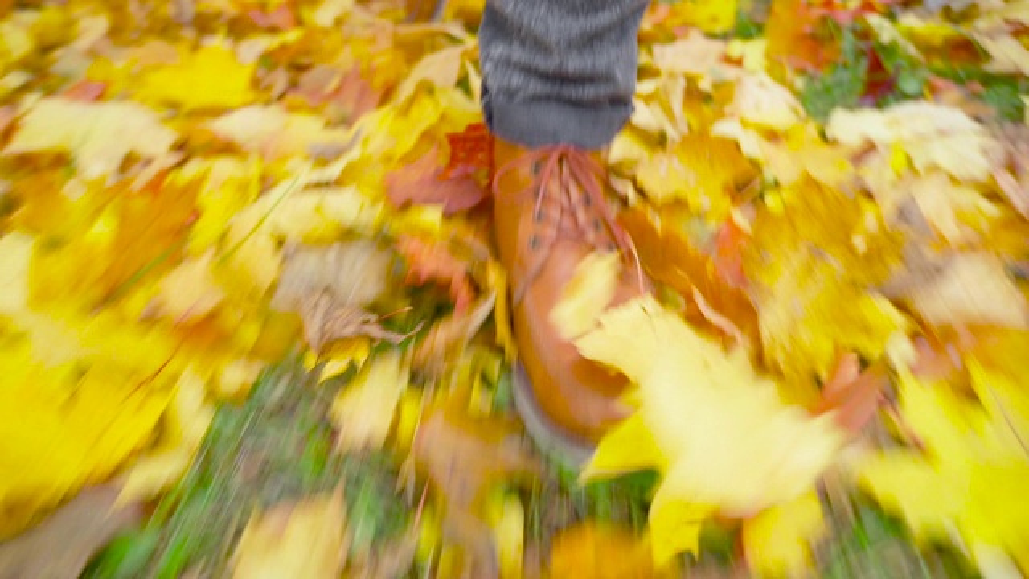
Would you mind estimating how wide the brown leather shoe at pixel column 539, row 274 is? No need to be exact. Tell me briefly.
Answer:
The true width of the brown leather shoe at pixel column 539, row 274 is 9 centimetres.
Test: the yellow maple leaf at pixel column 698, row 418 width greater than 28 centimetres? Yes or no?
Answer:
No.
